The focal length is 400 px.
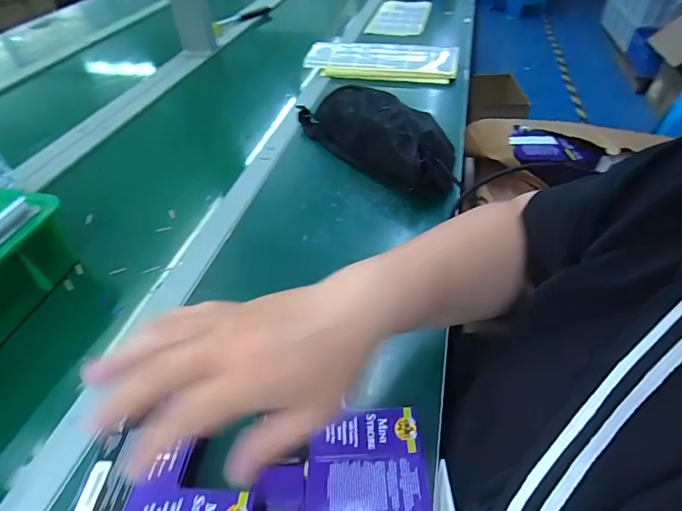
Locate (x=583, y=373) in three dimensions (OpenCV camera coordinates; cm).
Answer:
(13.4, 6.5, 21.4)

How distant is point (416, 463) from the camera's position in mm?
321

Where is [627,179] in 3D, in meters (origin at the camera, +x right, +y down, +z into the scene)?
(0.191, -0.051, 0.255)

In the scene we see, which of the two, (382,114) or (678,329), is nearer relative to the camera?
(678,329)

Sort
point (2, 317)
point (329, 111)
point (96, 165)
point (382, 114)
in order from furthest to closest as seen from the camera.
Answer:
point (96, 165) → point (329, 111) → point (382, 114) → point (2, 317)

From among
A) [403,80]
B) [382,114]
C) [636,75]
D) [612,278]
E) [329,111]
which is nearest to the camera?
[612,278]

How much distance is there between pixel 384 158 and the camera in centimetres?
57.2

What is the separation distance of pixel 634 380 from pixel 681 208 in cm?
9.9

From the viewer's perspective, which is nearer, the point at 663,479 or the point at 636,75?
the point at 663,479

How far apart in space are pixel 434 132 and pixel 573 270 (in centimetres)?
36.8

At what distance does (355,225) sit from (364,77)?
46.8 cm

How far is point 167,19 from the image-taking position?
41.12 inches

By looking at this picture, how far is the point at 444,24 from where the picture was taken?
1.17m

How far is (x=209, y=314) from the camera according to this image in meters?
0.23

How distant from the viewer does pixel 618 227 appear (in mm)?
234

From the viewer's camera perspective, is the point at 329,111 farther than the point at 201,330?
Yes

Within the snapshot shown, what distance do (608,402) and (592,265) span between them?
0.265 feet

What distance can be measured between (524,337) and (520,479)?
3.53 inches

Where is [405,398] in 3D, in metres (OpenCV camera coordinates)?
(0.058, 0.128, 0.354)

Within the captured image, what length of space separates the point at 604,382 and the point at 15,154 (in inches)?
68.47

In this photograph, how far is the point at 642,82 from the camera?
218.6 cm

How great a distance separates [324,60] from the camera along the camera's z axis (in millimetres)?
902

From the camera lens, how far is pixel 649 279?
0.687ft
